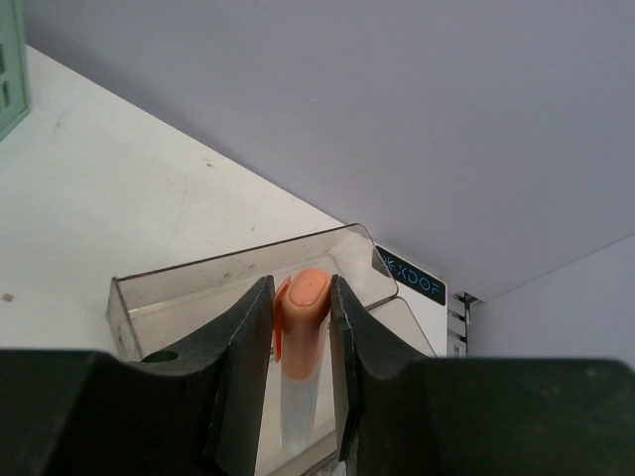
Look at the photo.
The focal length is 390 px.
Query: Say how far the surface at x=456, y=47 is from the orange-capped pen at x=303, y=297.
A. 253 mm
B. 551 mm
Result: A
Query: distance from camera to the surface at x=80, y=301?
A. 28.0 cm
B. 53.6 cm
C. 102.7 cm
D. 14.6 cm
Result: A
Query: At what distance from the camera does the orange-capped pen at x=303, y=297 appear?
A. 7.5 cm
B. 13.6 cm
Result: B
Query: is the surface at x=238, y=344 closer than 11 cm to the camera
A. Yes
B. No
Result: A
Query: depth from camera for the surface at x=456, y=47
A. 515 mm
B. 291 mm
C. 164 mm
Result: B
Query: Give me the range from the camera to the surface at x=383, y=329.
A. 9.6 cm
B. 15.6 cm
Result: A
